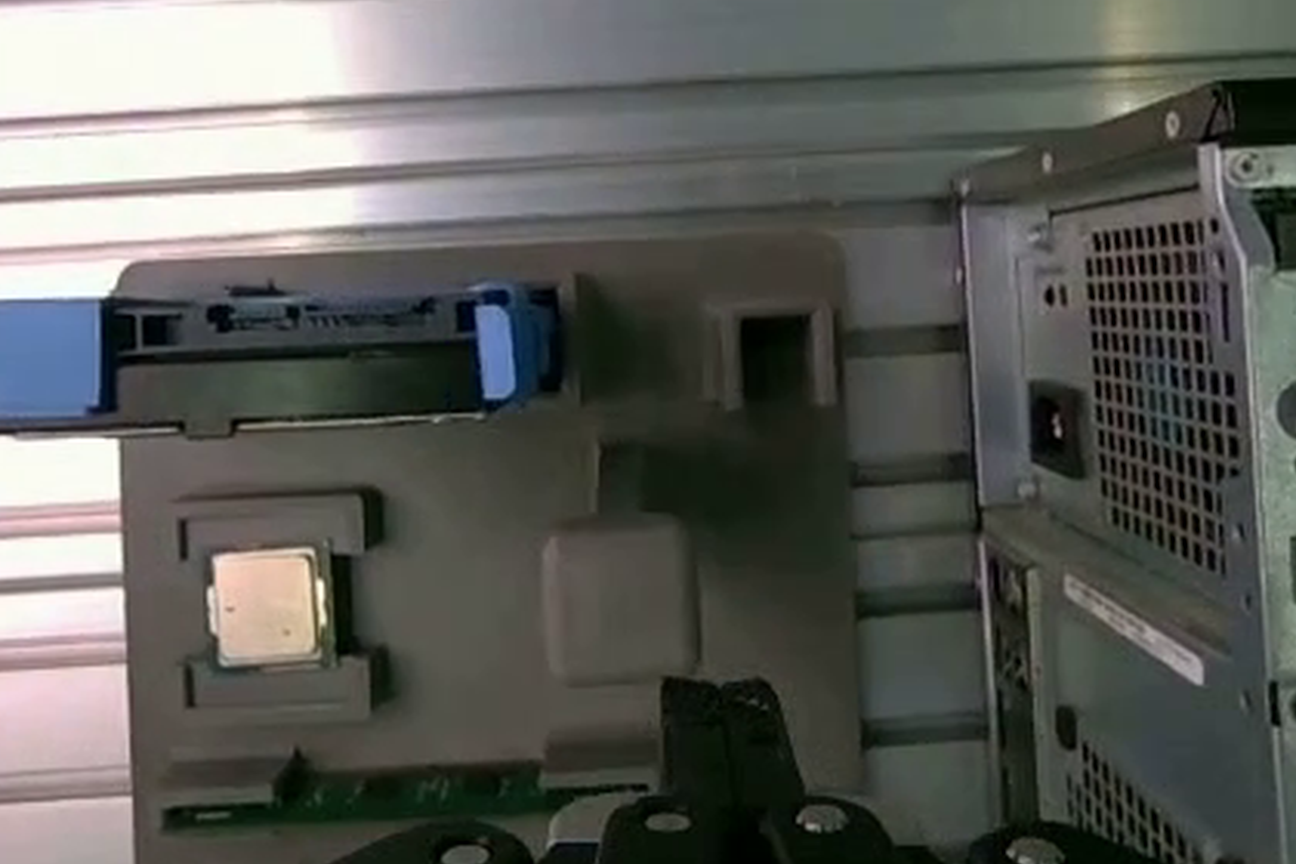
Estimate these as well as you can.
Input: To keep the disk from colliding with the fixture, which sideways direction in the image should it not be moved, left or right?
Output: right
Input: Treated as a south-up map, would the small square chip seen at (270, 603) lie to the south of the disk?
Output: no
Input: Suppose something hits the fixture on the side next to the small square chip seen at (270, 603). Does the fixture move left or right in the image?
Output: right
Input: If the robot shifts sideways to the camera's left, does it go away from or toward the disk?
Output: toward
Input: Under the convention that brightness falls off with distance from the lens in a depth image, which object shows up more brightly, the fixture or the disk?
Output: the disk
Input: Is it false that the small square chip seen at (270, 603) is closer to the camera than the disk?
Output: yes
